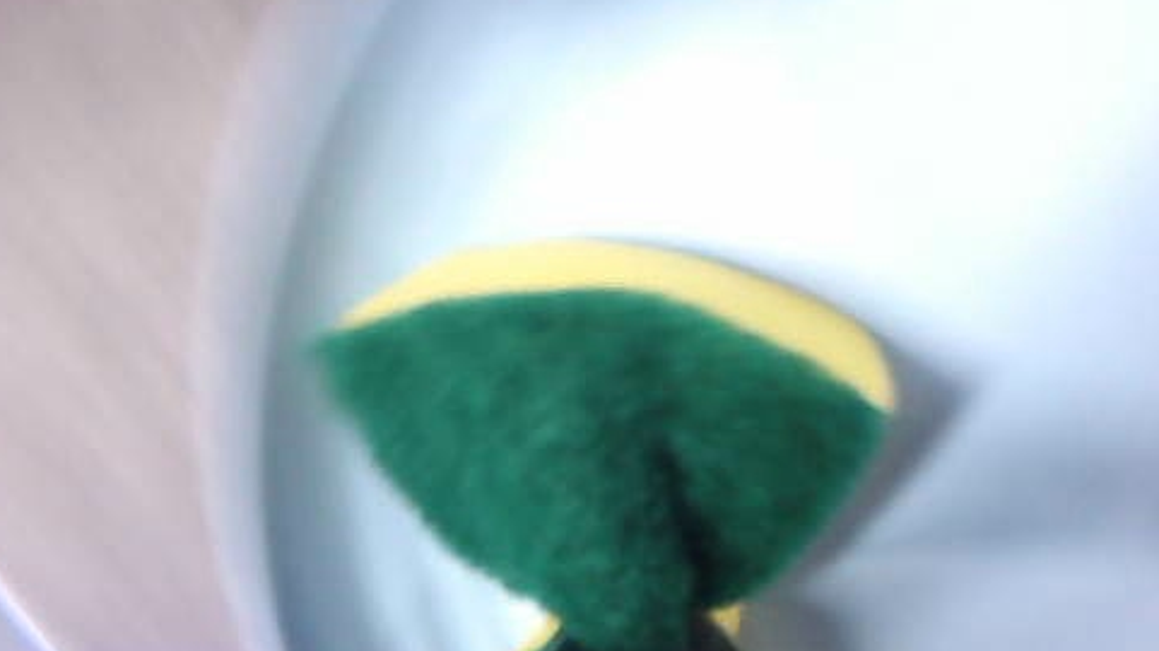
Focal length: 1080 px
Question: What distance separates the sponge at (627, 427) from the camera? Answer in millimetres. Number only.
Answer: 154

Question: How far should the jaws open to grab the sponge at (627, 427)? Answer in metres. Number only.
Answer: 0.076

